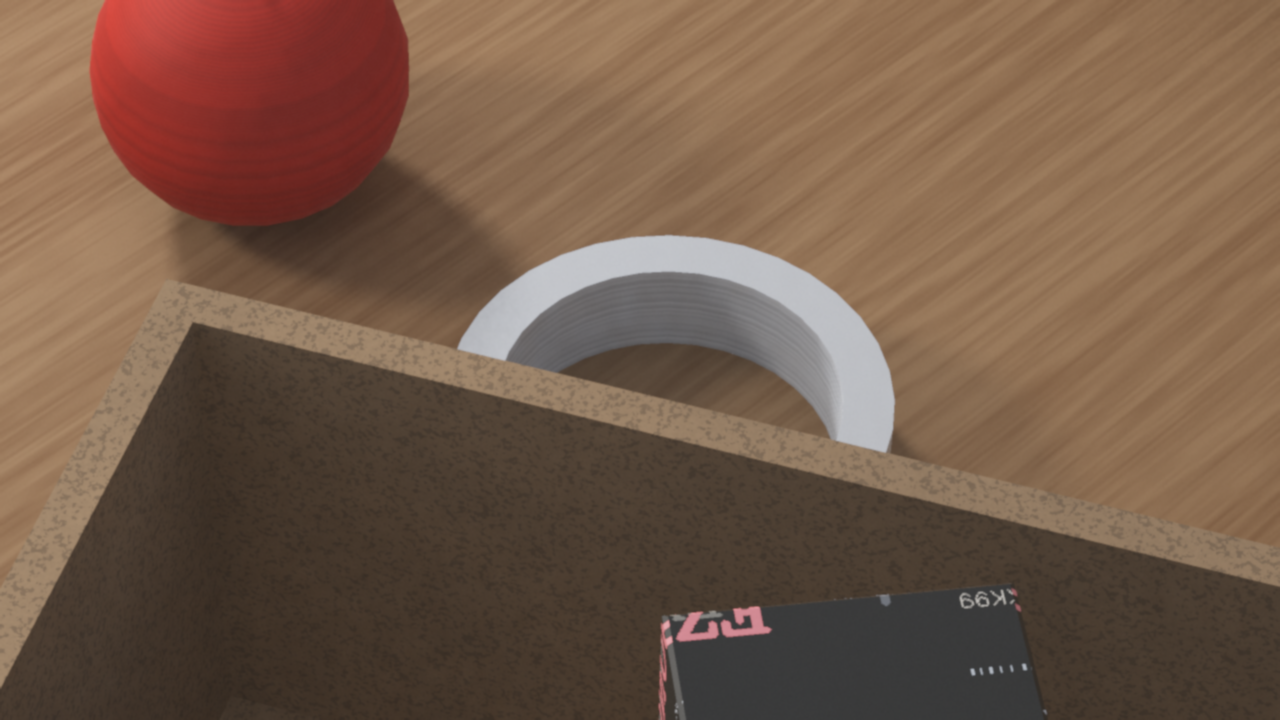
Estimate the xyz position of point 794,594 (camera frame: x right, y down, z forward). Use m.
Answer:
(0.029, 0.045, 0.751)

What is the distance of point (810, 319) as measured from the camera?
0.880 m

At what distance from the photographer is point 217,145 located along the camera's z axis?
88.6cm

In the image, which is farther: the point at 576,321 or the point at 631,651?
the point at 576,321

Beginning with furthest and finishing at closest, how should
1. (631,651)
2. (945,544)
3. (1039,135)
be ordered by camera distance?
(1039,135) → (631,651) → (945,544)

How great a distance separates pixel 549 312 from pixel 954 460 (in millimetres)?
97

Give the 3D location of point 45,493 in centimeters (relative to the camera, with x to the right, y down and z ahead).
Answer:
(-13.2, 3.0, 87.4)

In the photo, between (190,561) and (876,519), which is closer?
(876,519)

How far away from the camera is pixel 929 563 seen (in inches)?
28.84

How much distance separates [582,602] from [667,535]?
0.032 metres

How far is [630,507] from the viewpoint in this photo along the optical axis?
74.7 centimetres

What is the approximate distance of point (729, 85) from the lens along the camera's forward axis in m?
0.964

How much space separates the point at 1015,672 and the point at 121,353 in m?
0.360

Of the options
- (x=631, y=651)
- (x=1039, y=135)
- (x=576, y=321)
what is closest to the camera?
(x=631, y=651)

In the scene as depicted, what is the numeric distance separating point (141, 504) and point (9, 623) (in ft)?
0.170

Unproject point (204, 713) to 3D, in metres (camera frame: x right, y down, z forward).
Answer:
(-0.090, 0.073, 0.817)

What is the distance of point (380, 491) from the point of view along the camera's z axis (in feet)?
2.517

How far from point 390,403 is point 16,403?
173 mm

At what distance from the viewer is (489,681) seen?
80.2 centimetres

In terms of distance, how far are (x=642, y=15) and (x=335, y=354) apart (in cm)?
26.0

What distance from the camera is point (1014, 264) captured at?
92.5cm

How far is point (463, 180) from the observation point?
0.941 meters
